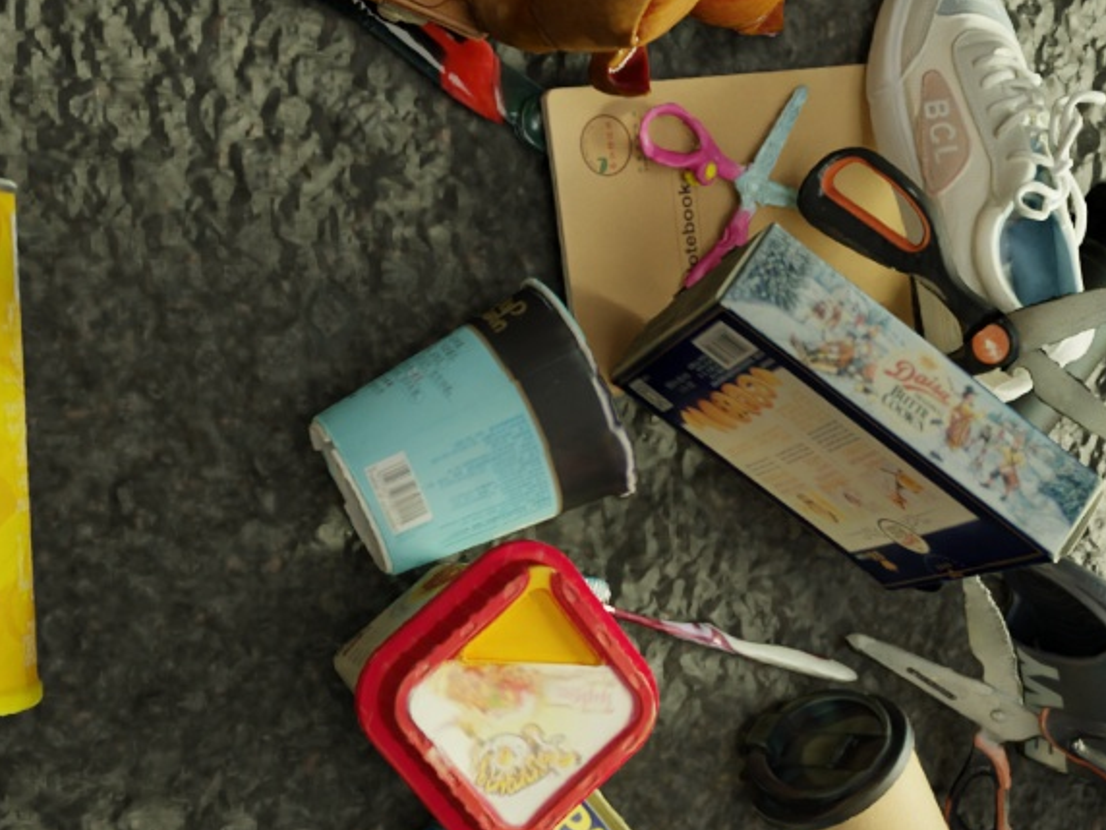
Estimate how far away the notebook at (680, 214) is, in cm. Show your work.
Edges: (552, 203), (874, 144)
Physical size across the line of sight ≈ 16.5 cm
Size in pixels = √((874 − 552)² + (203 − 144)²) = 327 px
Focal length ≈ 1770 px
Distance = focal length × physical size / size in pixels = 1770 × 16.5 / 327 = 89.3 cm
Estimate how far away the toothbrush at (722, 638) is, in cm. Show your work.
Edges: (591, 590), (854, 682)
Physical size across the line of sight ≈ 14.5 cm
Size in pixels = √((854 − 591)² + (682 − 590)²) = 279 px
Distance = focal length × physical size / size in pixels = 1770 × 14.5 / 279 = 92.0 cm
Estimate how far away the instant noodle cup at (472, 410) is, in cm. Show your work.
Edges: (346, 512), (606, 383)
Physical size across the line of sight ≈ 13.2 cm
Size in pixels = √((606 − 346)² + (512 − 383)²) = 290 px
Distance = focal length × physical size / size in pixels = 1770 × 13.2 / 290 = 80.6 cm
